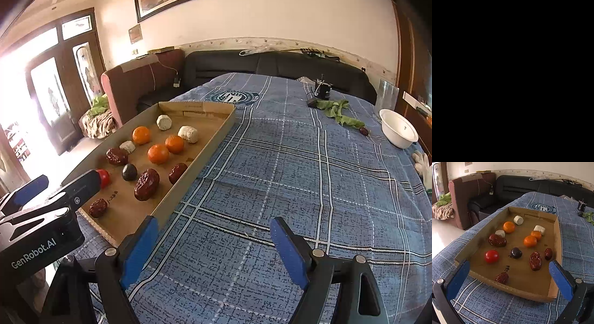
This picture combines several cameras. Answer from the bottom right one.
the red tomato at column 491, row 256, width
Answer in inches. ~1.3 in
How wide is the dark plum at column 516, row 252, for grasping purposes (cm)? ~2.7 cm
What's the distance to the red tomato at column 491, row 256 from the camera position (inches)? ~7.6 in
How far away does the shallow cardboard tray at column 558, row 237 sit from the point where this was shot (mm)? ~238 mm
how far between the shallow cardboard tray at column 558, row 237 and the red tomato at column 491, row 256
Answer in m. ~0.184 m
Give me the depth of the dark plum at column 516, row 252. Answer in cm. ~20.7 cm
